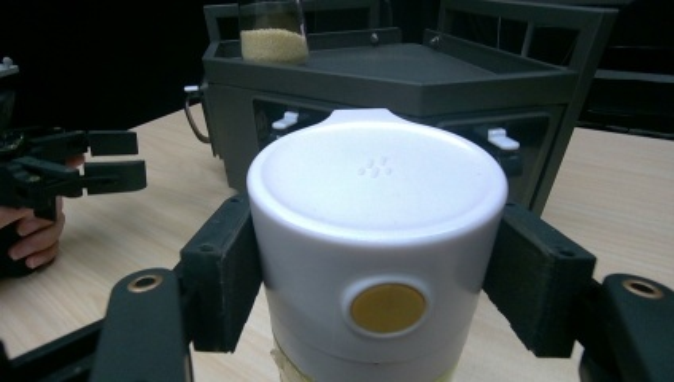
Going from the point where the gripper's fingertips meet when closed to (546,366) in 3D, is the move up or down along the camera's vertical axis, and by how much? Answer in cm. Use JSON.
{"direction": "down", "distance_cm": 9.3}

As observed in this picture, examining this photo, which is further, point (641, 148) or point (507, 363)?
point (641, 148)

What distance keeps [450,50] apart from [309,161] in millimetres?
337

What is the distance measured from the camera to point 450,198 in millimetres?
70

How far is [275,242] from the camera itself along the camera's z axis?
70 mm

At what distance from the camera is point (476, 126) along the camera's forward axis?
0.210 meters

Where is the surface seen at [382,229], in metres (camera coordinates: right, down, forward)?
(0.008, 0.007, 0.062)

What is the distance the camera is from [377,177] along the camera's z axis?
0.252ft

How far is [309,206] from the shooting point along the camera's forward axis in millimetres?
68

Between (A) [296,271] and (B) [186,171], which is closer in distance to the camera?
(A) [296,271]

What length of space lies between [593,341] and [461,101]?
16.3cm

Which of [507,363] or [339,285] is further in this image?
[507,363]

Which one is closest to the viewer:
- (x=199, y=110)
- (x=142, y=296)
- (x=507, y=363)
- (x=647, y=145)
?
(x=142, y=296)

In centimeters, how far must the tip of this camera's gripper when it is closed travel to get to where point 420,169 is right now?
3.7

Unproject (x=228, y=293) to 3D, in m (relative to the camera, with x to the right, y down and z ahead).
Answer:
(-0.022, 0.021, 0.070)

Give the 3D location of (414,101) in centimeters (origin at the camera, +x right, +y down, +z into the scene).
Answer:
(4.4, -5.1, 19.8)

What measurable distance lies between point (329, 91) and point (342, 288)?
0.184 meters

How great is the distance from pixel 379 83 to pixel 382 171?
0.463ft

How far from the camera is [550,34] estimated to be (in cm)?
176.7

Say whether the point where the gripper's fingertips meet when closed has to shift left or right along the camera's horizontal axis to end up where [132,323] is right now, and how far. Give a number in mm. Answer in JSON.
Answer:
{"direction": "left", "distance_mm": 42}

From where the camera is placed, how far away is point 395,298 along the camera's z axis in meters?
0.065

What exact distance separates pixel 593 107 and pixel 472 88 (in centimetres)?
135.8

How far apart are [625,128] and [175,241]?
58.71 inches

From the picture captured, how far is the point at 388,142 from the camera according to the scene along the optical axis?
3.58 inches

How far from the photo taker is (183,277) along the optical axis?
0.069 m

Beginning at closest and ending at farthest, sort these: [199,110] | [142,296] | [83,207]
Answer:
[142,296]
[83,207]
[199,110]

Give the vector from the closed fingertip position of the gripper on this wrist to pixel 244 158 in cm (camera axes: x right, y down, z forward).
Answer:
(-9.3, -3.6, 20.3)
